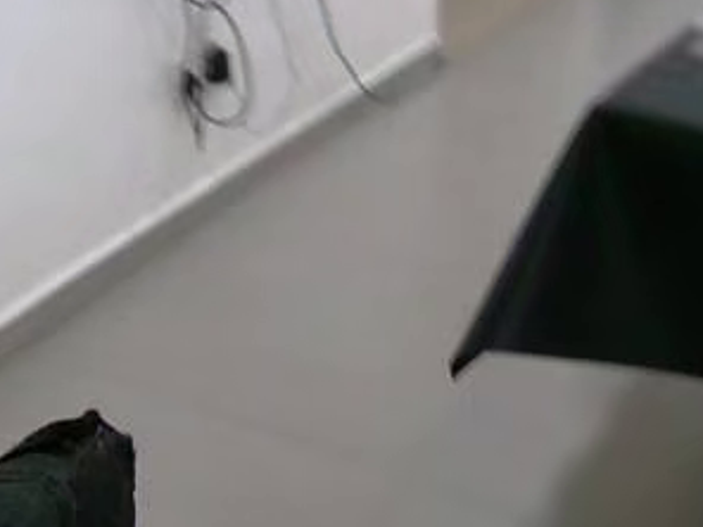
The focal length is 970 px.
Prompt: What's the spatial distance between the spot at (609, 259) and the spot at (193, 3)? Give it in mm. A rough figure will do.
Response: 1436 millimetres

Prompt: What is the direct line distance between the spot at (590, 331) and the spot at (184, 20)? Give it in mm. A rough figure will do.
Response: 1424 millimetres

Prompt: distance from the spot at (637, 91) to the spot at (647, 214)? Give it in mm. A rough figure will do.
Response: 62 millimetres

